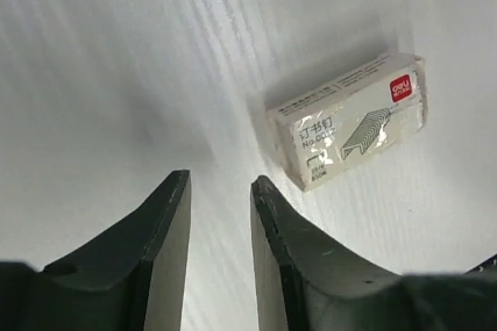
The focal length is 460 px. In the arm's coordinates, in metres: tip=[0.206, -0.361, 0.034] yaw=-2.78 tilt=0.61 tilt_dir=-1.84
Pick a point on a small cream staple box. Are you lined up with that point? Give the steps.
Small cream staple box: pixel (332, 128)
Spot straight below the gripper: (200, 164)
Gap right in the image: about 0.043 m
Gap up in the image: about 0.014 m
Image right, in the arm's axes = (cos(yaw), sin(yaw)) = (cos(-2.78), sin(-2.78)) = (-0.935, -0.354)
Image up, in the arm's axes = (-sin(yaw), cos(yaw)) = (0.354, -0.935)
Move = gap right * image right + gap up * image up = 0.043 * (-0.935, -0.354) + 0.014 * (0.354, -0.935) = (-0.035, -0.028) m
New position = tip + move = (0.206, -0.361) + (-0.035, -0.028) = (0.171, -0.389) m
Length of the move = sqrt((-0.035)^2 + (-0.028)^2) = 0.045 m
Lined up (within 0.02 m)? 0.045 >= 0.02, so no
